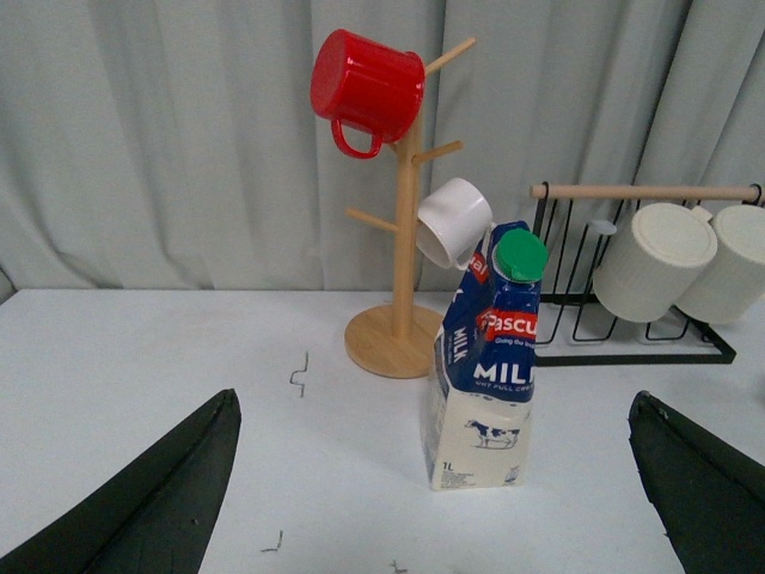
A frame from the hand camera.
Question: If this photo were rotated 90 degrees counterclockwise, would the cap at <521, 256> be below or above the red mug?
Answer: above

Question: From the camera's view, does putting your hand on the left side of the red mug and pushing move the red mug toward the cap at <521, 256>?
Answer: yes

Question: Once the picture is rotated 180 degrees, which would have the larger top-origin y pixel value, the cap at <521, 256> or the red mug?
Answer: the red mug

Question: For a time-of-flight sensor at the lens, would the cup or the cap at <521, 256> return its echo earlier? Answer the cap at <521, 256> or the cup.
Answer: the cap

